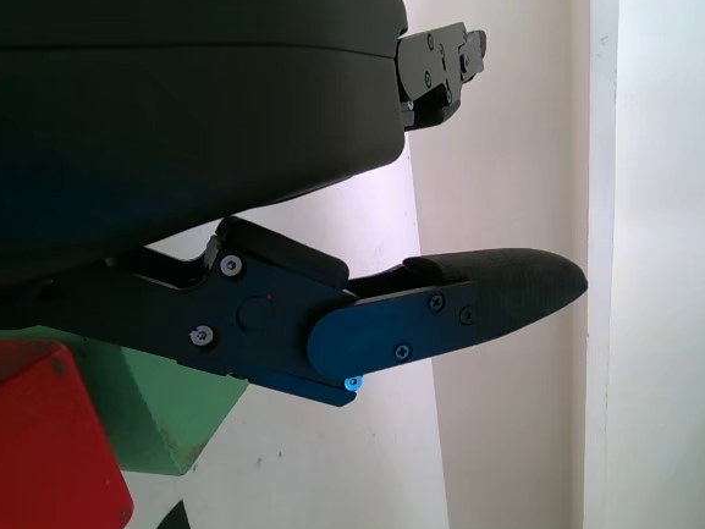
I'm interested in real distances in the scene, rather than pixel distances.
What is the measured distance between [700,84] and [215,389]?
63.0 cm

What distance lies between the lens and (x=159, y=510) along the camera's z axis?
18.6cm

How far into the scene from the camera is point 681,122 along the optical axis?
54.7 centimetres

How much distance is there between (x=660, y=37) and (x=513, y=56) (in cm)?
16.6

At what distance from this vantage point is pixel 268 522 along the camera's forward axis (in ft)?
0.868

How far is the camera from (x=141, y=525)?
176mm

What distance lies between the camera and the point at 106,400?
0.391ft

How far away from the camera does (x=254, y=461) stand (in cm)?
25.4

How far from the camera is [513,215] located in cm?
58.3

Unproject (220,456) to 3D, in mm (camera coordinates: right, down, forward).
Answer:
(-62, 90, 226)

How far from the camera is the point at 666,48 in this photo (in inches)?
20.51

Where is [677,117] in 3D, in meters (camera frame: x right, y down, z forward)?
(0.380, -0.171, 0.545)

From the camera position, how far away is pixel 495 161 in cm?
56.4

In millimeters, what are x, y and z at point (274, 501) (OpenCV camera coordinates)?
(-44, 134, 271)
